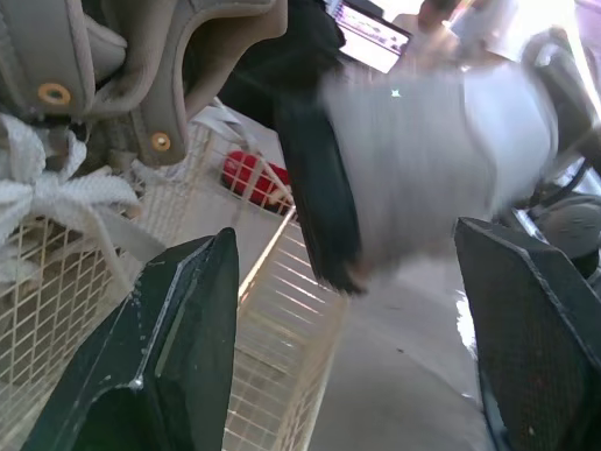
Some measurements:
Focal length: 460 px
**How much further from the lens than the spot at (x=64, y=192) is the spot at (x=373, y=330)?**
About 319 mm

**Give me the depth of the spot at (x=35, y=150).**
About 127 mm

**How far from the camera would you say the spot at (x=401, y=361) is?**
About 438 mm

